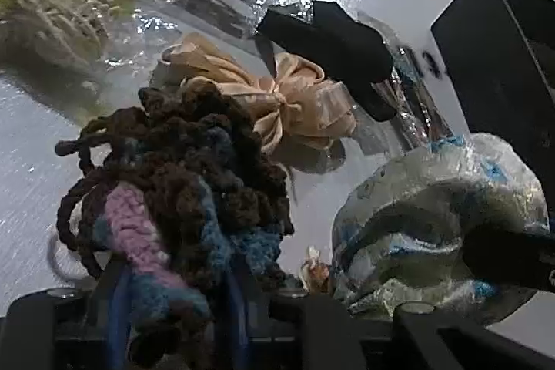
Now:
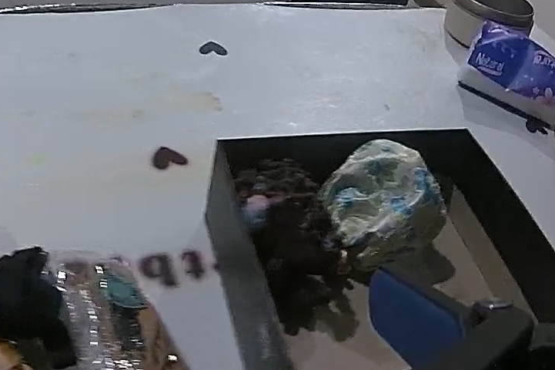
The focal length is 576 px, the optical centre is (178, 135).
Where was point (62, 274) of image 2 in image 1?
hidden
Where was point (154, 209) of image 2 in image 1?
[393, 6]
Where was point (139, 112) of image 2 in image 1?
out of view
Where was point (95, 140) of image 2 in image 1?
out of view
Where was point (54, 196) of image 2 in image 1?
out of view
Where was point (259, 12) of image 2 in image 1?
out of view
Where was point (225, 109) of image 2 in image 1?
out of view
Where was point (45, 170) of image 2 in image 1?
out of view
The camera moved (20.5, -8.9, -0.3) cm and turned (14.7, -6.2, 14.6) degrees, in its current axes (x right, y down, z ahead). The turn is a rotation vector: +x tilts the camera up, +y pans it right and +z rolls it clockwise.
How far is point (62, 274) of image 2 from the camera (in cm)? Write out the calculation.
In image 1: hidden, so can't triangulate
Depth ≈ 34.8 cm
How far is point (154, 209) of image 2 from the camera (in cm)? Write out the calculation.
In image 1: (393, 6)
Lens distortion: too large to triangulate
Depth ≈ 40.2 cm
